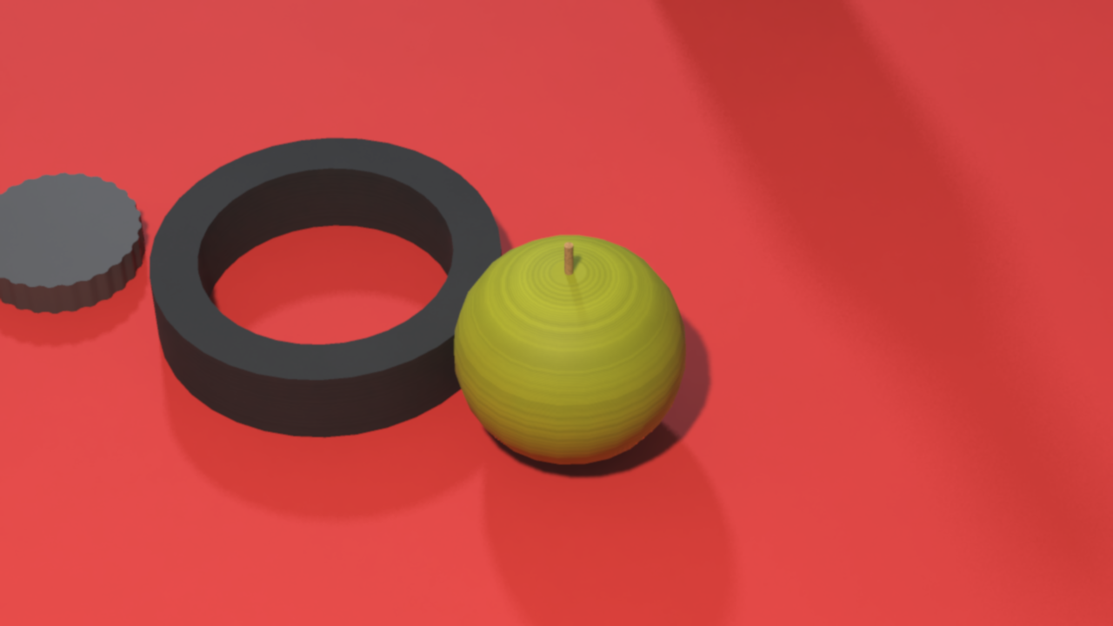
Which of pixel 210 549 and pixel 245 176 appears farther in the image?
pixel 245 176

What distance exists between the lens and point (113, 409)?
0.845m

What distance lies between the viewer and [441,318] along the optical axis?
837mm

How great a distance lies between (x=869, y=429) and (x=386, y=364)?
0.141 meters

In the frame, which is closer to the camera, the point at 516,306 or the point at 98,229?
the point at 516,306

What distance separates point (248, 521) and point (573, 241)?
0.121 meters

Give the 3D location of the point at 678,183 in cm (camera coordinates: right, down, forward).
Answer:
(3.9, -4.1, 91.3)

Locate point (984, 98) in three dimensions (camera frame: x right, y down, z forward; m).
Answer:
(0.140, -0.070, 0.940)

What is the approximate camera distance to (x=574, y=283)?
2.604 feet

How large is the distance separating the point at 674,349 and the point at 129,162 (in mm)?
216

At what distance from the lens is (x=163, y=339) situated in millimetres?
853

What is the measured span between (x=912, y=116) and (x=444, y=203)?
0.165 meters

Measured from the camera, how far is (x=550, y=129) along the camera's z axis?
93.2 centimetres

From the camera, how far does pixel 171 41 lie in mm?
966

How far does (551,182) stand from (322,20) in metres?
0.113

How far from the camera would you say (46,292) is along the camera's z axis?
2.849 feet

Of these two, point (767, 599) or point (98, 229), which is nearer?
point (767, 599)

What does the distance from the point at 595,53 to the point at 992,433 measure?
0.208 meters

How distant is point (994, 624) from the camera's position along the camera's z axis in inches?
30.86

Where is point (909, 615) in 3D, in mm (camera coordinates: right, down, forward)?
(96, 82, 787)

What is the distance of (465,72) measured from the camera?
3.126ft
